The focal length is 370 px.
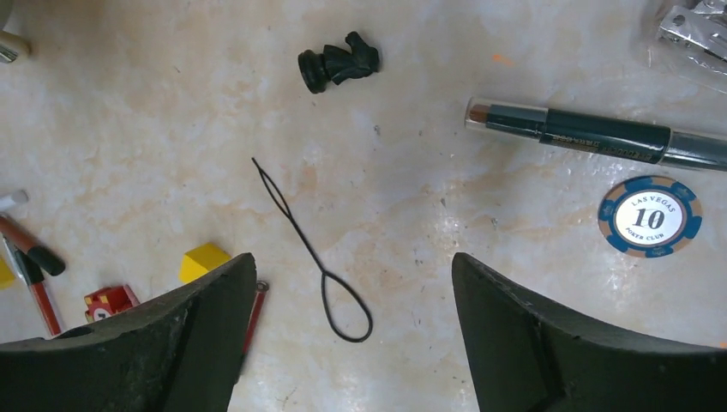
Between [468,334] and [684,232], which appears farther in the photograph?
[684,232]

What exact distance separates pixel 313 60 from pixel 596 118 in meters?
0.142

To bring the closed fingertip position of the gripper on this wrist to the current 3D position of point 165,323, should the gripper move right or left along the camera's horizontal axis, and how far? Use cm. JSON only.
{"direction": "left", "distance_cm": 3.9}

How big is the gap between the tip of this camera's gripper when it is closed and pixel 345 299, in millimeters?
116

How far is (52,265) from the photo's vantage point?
1.227 ft

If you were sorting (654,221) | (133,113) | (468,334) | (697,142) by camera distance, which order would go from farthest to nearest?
(133,113)
(654,221)
(697,142)
(468,334)

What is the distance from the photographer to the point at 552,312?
0.287 feet

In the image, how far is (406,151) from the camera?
214 millimetres

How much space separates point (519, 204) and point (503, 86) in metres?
0.062

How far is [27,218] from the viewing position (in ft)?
1.268

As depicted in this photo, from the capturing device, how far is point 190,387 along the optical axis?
0.297ft

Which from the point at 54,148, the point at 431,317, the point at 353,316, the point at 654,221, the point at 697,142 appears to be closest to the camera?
the point at 697,142

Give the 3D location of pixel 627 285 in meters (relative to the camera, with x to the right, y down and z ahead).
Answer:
(0.135, 0.039, 0.187)

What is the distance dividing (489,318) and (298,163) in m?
0.169

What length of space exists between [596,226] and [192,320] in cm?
18.7

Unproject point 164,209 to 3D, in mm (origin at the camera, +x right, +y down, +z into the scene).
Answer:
(-164, 1, 304)

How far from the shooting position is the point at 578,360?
0.064 meters

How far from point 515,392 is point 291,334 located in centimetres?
22.2

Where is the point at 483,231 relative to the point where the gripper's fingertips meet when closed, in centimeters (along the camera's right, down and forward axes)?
(7.1, -0.8, 6.0)

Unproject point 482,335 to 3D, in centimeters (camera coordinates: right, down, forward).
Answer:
(3.6, 3.9, 11.3)

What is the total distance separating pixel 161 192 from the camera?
0.982ft

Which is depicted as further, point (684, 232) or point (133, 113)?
point (133, 113)

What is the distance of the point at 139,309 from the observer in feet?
0.292

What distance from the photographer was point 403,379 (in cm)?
25.5

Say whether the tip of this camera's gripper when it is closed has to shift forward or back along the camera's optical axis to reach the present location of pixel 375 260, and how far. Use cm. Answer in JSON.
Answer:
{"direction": "forward", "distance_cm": 9.1}

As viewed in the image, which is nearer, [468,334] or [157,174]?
[468,334]

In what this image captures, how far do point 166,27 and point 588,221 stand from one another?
0.293 m
